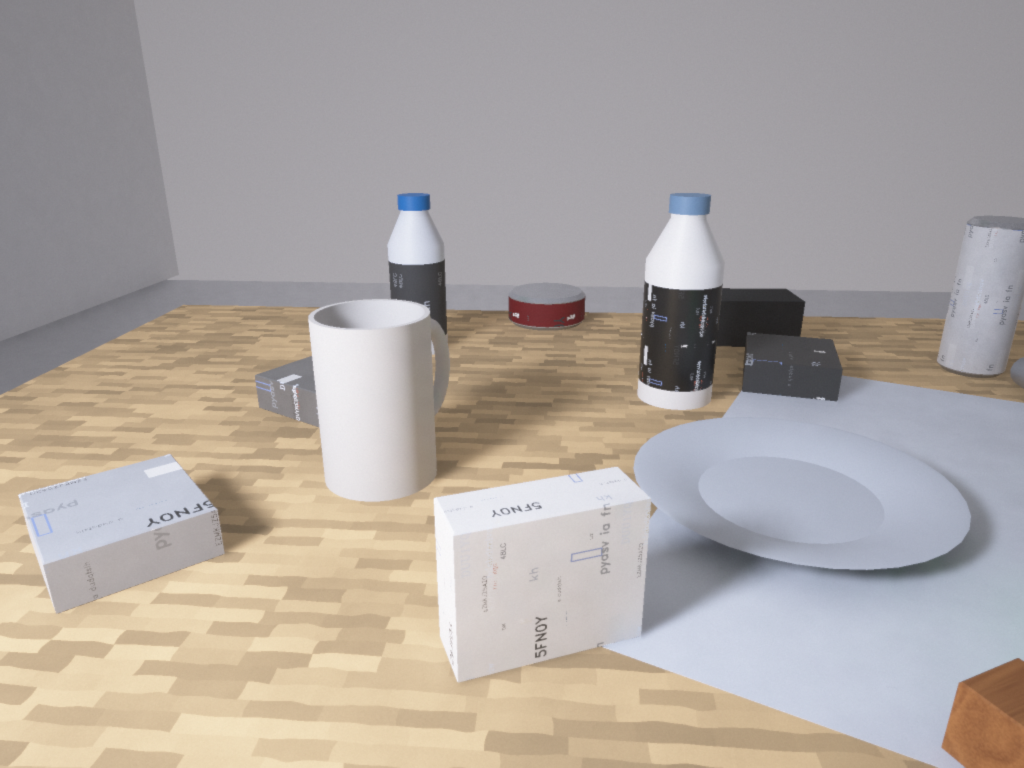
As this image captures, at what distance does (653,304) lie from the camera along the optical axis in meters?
0.552

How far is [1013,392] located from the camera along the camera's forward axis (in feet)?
1.972

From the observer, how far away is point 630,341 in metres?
0.737

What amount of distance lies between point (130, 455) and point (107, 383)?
0.167 metres

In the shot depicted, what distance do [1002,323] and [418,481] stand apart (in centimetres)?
51.4

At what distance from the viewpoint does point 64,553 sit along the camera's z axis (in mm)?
333

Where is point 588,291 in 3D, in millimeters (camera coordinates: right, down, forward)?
(514, -622, 4859)

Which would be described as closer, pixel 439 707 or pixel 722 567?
pixel 439 707

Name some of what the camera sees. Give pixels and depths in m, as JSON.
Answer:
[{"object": "box", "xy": [119, 530], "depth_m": 0.352}]

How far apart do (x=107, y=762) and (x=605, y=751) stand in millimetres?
179

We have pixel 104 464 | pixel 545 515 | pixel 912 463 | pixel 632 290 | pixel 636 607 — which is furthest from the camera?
pixel 632 290

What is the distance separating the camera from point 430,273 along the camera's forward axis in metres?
0.671

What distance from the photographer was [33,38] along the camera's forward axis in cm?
394.4

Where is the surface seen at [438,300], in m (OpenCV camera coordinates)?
(-0.070, -0.079, 0.686)

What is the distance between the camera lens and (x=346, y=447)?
16.69 inches

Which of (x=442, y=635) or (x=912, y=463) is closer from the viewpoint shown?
(x=442, y=635)

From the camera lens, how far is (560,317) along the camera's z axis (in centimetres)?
76.7
